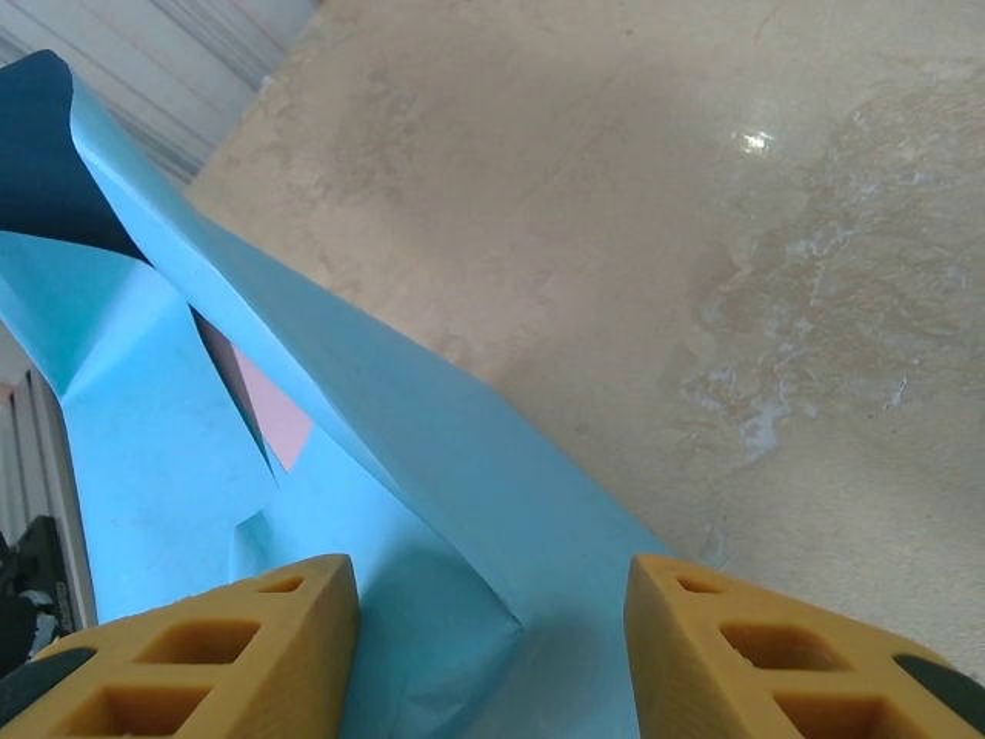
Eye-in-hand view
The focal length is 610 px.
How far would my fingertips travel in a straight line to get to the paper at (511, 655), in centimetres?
1.1 cm
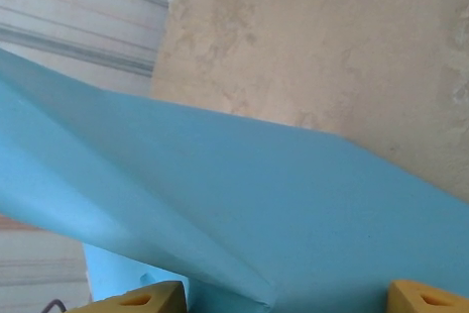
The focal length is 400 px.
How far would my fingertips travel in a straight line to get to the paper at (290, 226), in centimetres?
1.8 cm
